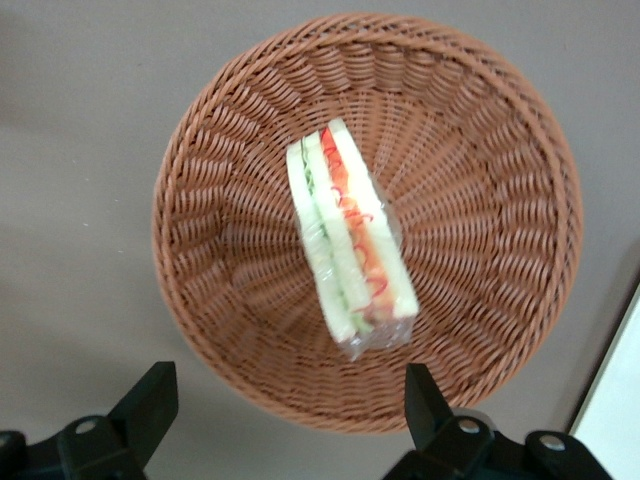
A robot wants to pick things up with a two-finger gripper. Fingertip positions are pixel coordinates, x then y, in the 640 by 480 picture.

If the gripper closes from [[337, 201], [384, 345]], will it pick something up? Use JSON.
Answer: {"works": false, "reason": "slips"}

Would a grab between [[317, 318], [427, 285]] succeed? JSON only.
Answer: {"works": true}

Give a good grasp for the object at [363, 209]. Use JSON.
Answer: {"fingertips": [[303, 283], [404, 229]]}

